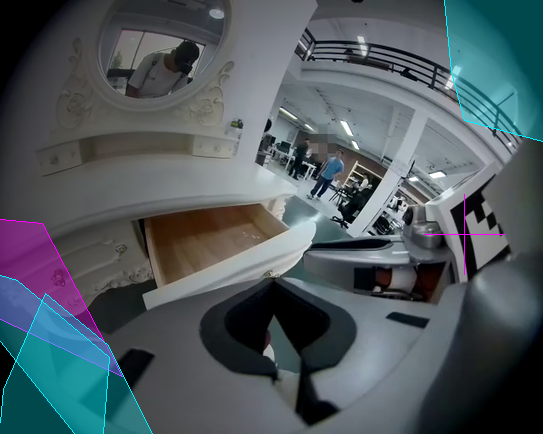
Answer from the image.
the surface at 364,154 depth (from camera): 4.52 m
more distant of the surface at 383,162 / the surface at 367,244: the surface at 383,162
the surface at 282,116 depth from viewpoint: 4.54 m
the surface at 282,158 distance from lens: 5.52 m
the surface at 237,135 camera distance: 0.54 m
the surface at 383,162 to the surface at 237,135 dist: 6.17 m
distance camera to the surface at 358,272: 0.08 m
